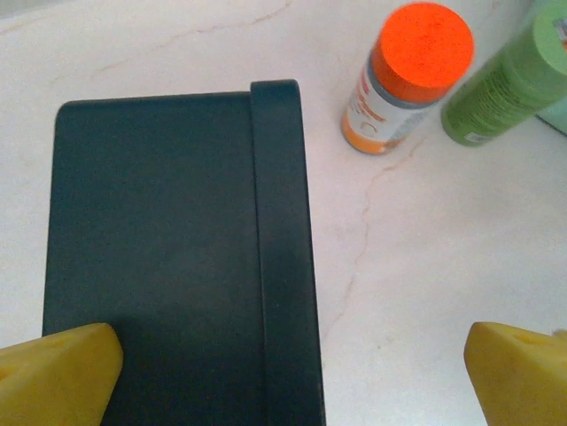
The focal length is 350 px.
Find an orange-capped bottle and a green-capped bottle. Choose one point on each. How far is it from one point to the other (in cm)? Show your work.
Orange-capped bottle: at (423, 48), depth ≈ 18.2 cm
Green-capped bottle: at (523, 79), depth ≈ 20.2 cm
Gap across the image ≈ 6.7 cm
Depth gap = 20.2 - 18.2 = 2.0 cm
Total distance = √(gap across the image² + depth gap²) = √(6.7² + 2.0²) = 7.0 cm
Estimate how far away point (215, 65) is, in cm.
29.3
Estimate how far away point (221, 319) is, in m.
0.09
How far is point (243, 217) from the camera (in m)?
0.09
